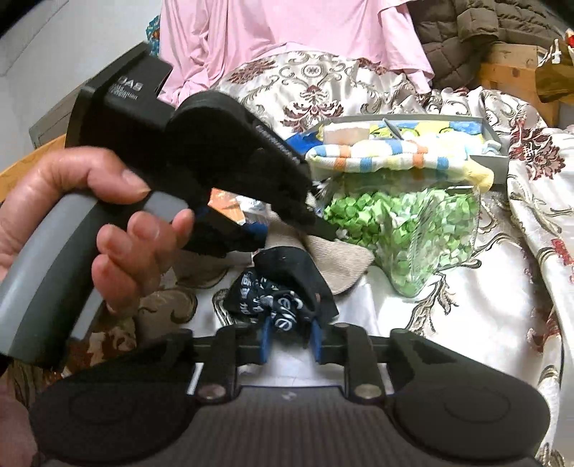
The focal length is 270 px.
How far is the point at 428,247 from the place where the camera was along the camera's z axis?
0.612ft

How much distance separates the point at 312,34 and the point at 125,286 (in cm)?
115.5

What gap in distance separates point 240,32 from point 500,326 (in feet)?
4.237

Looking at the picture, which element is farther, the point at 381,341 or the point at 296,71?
the point at 296,71

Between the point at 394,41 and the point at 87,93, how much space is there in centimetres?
87.3

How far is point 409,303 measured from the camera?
0.590ft

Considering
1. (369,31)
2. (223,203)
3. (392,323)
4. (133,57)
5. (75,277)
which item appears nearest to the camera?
(75,277)

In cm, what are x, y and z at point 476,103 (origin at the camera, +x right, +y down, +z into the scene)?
(43.0, -33.6, 43.2)

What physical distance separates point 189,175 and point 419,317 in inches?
6.74

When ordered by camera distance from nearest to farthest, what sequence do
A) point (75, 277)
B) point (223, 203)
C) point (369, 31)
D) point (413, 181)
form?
point (75, 277)
point (413, 181)
point (223, 203)
point (369, 31)

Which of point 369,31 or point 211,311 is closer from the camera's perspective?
point 211,311

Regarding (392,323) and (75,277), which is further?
(392,323)

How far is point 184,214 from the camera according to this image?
0.412 ft

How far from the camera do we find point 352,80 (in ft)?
1.920

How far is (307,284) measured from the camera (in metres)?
0.139

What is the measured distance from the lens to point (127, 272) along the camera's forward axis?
0.092 m

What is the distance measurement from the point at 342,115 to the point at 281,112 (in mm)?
150

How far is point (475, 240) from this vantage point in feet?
0.670

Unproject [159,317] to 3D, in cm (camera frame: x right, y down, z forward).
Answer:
(-9.7, 5.1, 17.5)

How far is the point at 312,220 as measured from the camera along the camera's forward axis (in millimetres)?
181

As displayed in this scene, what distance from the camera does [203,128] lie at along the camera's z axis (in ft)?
0.366

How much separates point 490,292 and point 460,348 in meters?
0.055

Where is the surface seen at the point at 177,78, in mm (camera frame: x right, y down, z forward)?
(-526, -796, 968)
